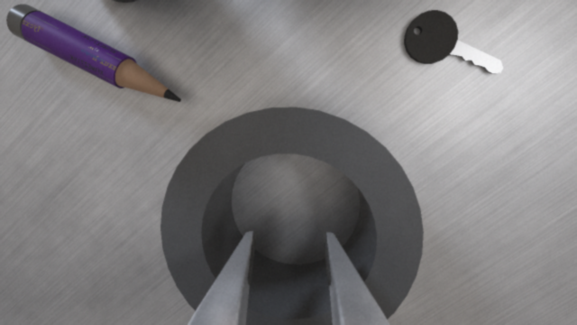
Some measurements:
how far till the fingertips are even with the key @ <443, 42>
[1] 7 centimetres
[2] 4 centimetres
[1] 7 centimetres
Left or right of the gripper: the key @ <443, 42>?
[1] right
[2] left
[1] right
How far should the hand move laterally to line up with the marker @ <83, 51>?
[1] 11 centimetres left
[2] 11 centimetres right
[1] 11 centimetres left
